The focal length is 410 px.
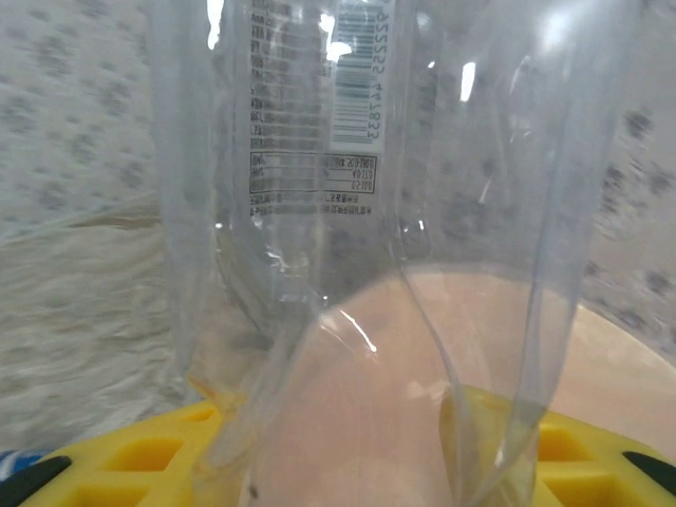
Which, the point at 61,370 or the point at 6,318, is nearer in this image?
the point at 61,370

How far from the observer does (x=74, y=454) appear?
0.213ft

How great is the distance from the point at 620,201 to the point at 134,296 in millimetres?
544

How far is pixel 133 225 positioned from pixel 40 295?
0.160 meters

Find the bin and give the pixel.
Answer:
(623, 370)

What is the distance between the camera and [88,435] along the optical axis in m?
0.426

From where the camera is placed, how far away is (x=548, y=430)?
0.236 feet

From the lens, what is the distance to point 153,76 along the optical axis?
1.906 ft

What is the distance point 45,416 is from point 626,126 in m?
0.560

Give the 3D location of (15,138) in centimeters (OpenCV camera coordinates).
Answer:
(-41.6, -14.8, 52.4)

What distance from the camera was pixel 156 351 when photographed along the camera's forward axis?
502mm

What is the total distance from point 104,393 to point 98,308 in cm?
11.9

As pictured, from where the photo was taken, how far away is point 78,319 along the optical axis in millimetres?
512

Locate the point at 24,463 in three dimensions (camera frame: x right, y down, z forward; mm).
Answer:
(-273, 182, 355)

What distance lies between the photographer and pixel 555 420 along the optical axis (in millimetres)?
75

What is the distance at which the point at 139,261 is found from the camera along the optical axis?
1.931ft

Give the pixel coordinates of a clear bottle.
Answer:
(370, 211)

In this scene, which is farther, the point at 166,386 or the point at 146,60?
the point at 146,60

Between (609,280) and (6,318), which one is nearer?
(609,280)
